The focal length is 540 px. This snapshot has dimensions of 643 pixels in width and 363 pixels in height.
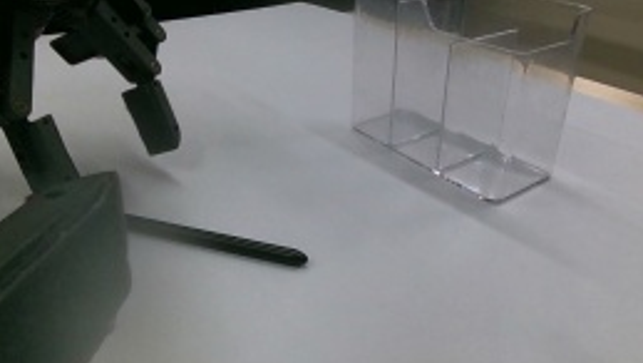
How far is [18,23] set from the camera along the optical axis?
23.6cm

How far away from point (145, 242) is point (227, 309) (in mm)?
64

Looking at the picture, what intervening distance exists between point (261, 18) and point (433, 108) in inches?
15.51

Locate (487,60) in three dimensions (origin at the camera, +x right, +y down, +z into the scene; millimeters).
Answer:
(82, -60, 262)

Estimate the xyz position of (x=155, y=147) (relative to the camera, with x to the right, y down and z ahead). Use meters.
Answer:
(-0.094, -0.019, 0.308)

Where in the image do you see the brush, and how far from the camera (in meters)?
(212, 237), 0.256 meters

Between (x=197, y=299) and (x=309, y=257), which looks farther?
(x=309, y=257)

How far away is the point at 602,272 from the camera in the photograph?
24.1 centimetres

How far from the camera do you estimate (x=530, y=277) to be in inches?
9.38

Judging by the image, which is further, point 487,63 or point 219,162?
point 219,162

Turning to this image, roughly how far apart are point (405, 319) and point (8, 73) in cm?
19.6

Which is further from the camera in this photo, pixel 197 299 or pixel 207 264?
pixel 207 264

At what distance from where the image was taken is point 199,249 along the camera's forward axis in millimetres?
256

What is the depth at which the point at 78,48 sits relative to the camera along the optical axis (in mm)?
288

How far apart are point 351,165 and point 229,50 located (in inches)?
10.08

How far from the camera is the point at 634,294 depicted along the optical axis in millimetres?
228

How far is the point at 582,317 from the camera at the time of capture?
0.217m

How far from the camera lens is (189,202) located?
0.957 feet
